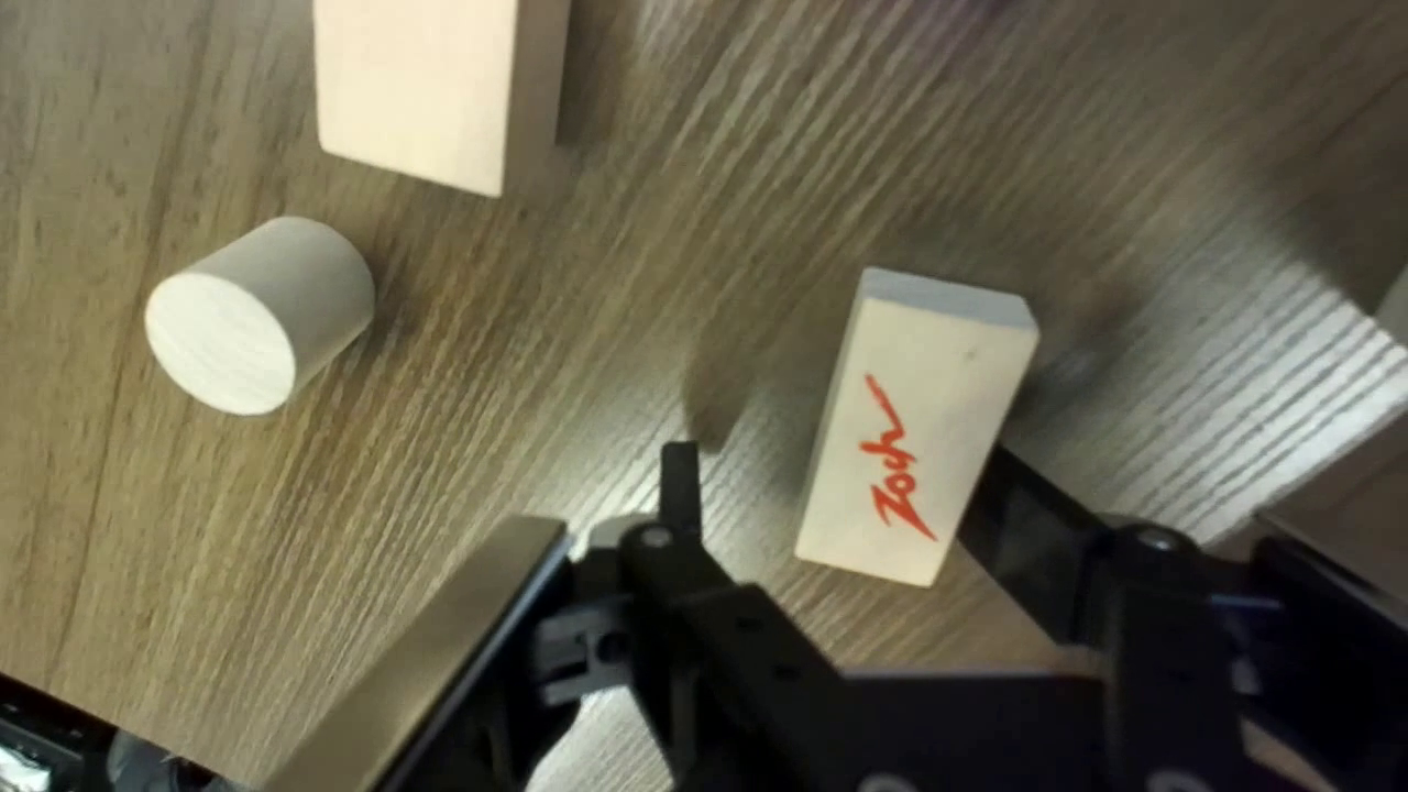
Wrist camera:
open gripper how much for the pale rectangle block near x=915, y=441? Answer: 2.9 cm
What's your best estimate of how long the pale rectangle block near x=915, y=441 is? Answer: 5.6 cm
